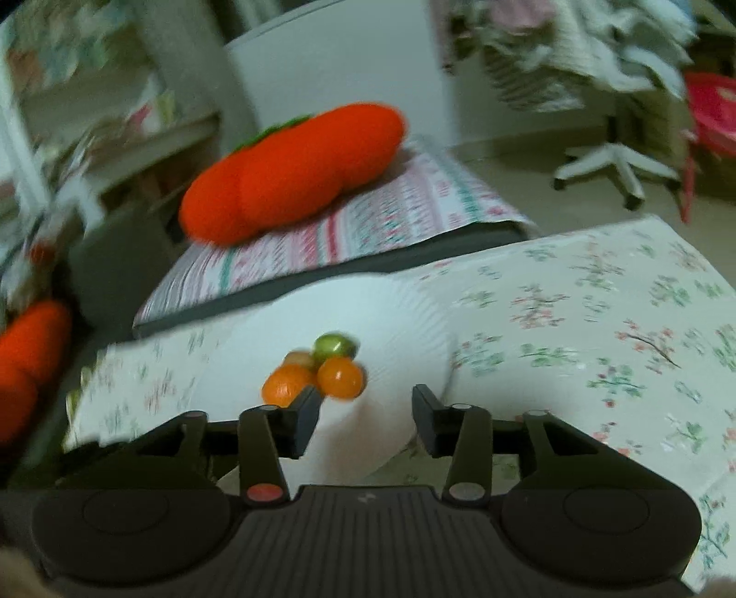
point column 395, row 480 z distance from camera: 7.7 inches
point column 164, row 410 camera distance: 12.2 inches
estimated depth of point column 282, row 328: 12.3 inches
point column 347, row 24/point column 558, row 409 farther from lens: Point column 347, row 24
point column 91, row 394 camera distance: 13.6 inches
